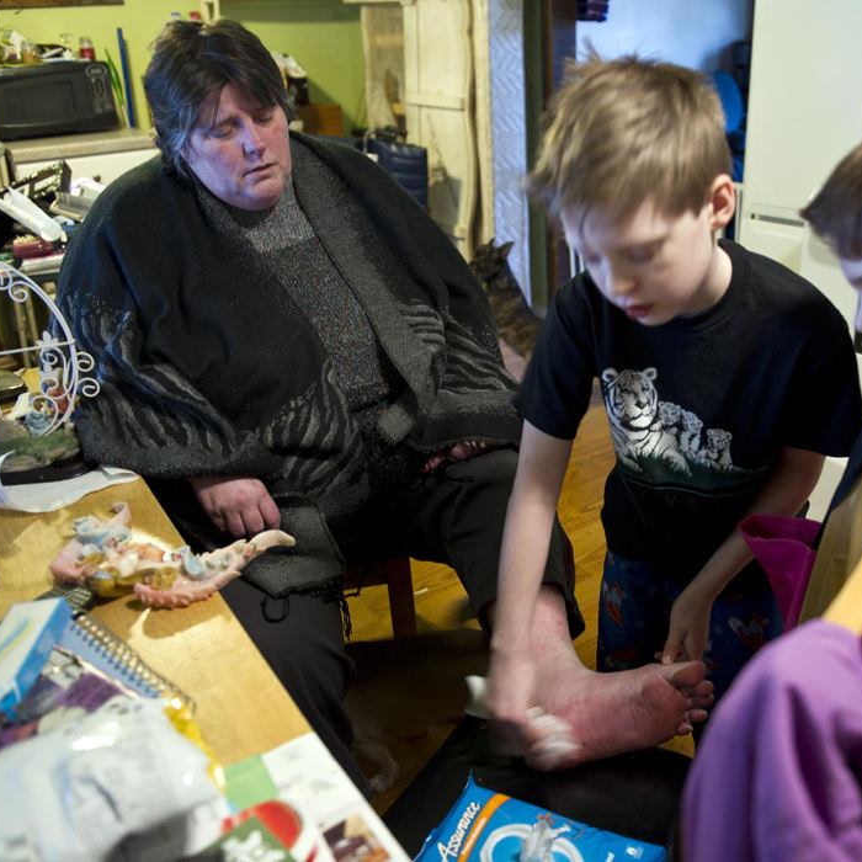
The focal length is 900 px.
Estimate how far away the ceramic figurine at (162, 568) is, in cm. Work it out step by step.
Endpoints: (50, 568), (294, 539)
Actual size: about 27.0 cm
Size in pixels = sqrt((294 - 50)^2 + (568 - 539)^2) = 246 px
Depth = focal length * actual size / size in pixels = 900 * 27.0 / 246 = 98.8 cm
